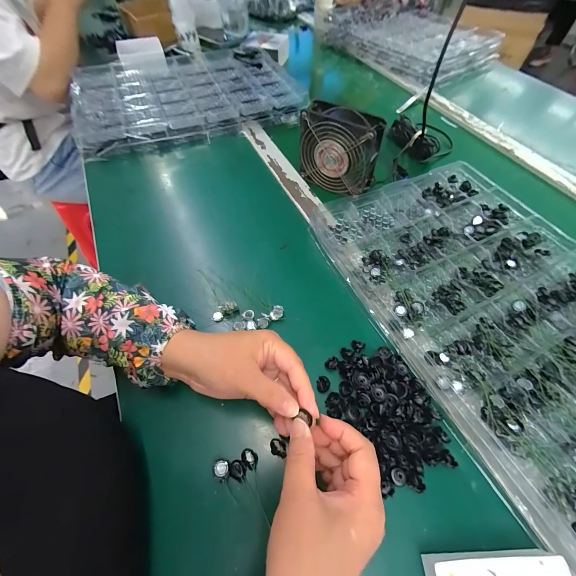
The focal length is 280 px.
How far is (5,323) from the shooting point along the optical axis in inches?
8.32

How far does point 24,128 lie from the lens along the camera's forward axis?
75.7cm

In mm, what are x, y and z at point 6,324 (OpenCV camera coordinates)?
(-215, 28, 212)

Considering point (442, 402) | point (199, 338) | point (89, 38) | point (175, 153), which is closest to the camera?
point (199, 338)

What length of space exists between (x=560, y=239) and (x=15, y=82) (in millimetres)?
1141

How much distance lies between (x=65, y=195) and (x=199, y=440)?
1026mm

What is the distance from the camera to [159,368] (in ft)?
0.834

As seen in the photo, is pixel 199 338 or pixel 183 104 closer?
pixel 199 338

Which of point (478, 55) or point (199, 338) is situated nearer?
point (199, 338)

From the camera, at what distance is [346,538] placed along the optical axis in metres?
0.163

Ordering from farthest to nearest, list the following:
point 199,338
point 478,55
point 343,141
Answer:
point 478,55
point 343,141
point 199,338

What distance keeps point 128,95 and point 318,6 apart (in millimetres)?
769

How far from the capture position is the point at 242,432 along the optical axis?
31.9 cm

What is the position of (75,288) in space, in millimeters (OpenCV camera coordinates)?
(-211, 0, 275)

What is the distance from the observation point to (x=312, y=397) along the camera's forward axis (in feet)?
0.721

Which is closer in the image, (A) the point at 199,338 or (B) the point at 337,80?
(A) the point at 199,338

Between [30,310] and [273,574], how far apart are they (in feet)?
0.860

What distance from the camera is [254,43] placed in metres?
0.777

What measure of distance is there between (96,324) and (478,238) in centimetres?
47.9

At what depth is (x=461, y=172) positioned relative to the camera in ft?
1.541

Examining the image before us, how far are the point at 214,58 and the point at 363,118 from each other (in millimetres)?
600

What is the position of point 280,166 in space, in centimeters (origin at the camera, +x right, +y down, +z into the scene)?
(-1.4, -22.3, 51.2)

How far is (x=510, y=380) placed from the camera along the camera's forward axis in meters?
0.283
